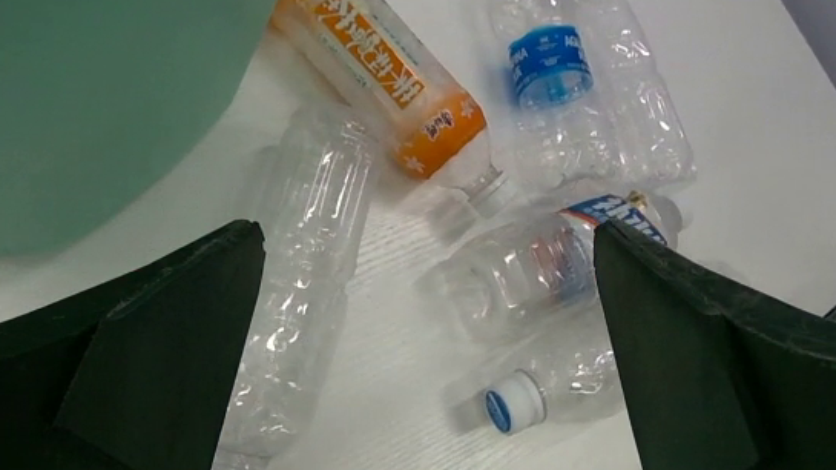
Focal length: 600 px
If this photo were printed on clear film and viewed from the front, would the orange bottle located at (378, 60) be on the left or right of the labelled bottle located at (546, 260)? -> left
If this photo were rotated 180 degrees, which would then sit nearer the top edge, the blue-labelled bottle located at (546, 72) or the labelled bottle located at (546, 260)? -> the labelled bottle
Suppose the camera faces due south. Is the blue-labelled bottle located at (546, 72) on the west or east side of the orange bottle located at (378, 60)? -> west
